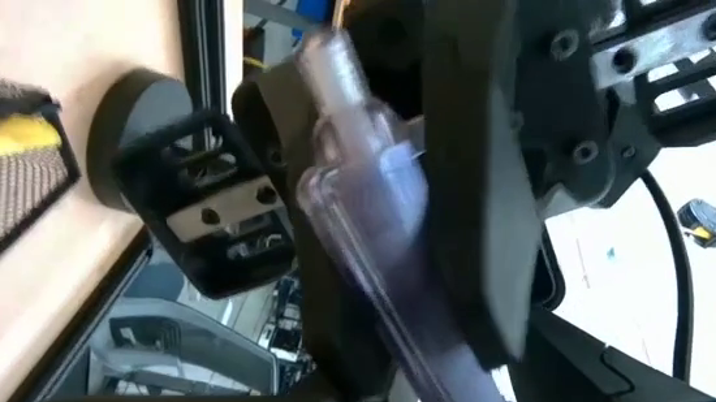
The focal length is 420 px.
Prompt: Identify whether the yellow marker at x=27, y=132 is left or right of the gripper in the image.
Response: Left

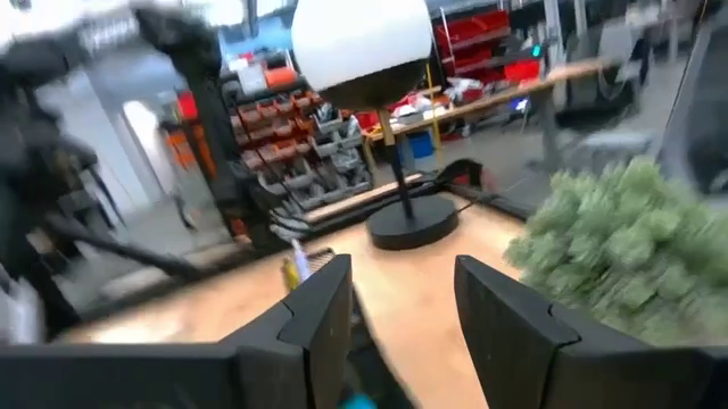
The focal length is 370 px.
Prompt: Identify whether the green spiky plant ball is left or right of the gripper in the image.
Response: Right

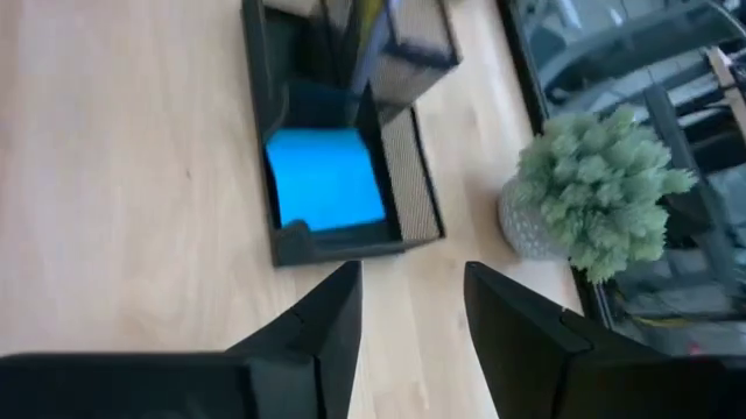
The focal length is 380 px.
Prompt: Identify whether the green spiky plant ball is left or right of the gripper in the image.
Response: Right

